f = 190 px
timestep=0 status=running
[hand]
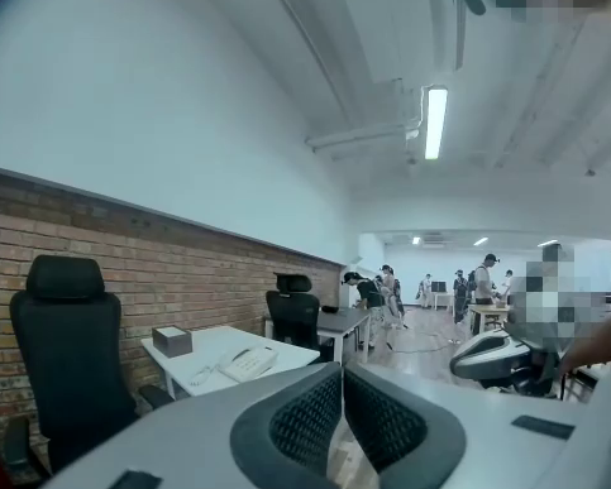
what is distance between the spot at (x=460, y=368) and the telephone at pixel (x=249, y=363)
about 0.73 meters
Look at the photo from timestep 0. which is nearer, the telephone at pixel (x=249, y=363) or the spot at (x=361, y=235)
the telephone at pixel (x=249, y=363)
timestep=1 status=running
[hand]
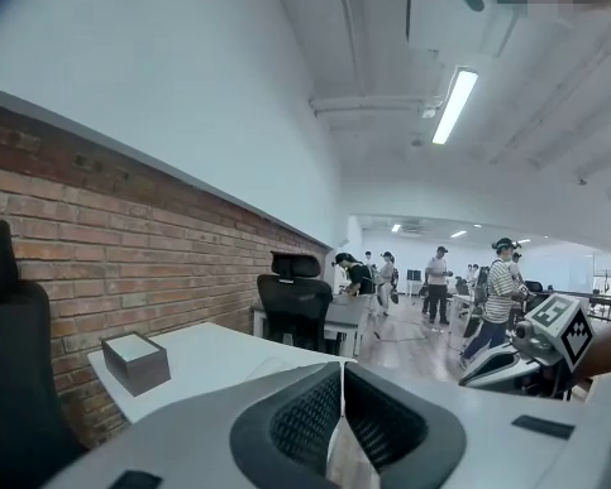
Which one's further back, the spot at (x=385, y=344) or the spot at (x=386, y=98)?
the spot at (x=385, y=344)
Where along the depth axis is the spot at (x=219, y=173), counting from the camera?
about 0.94 meters
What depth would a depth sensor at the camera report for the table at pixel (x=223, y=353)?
about 0.66 meters
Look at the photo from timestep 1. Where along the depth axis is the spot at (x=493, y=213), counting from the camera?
about 2.43 meters
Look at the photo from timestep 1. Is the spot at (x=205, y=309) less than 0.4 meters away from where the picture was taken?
no
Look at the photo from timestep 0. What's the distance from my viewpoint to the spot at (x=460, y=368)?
about 0.16 meters
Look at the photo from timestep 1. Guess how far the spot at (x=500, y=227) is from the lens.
about 2.38 meters
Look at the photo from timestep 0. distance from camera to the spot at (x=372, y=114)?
about 2.29 meters
